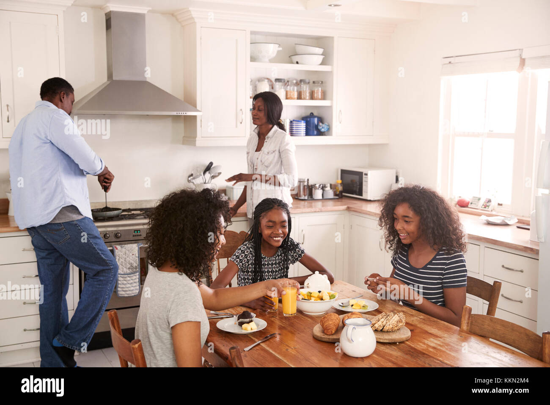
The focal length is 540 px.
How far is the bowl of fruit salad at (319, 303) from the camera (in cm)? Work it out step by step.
Endpoints: (297, 300), (333, 304)
Real size ≈ 13.6 cm
Size in pixels = sqrt((333 - 297)^2 + (304 - 300)^2) = 36 px
Depth = focal length * real size / size in pixels = 540 * 13.6 / 36 = 204.0 cm
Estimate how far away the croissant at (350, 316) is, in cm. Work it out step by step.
Endpoints: (342, 323), (361, 314)
Real size ≈ 7.3 cm
Size in pixels = sqrt((361 - 342)^2 + (323 - 314)^2) = 21 px
Depth = focal length * real size / size in pixels = 540 * 7.3 / 21 = 187.7 cm
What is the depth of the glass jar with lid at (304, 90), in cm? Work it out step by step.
Endpoints: (304, 79), (304, 100)
Real size ≈ 17.1 cm
Size in pixels = 100 - 79 = 21 px
Depth = focal length * real size / size in pixels = 540 * 17.1 / 21 = 439.7 cm
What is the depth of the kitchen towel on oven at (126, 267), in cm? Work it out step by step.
Endpoints: (125, 244), (129, 296)
Real size ≈ 33.5 cm
Size in pixels = sqrt((129 - 125)^2 + (296 - 244)^2) = 52 px
Depth = focal length * real size / size in pixels = 540 * 33.5 / 52 = 347.9 cm
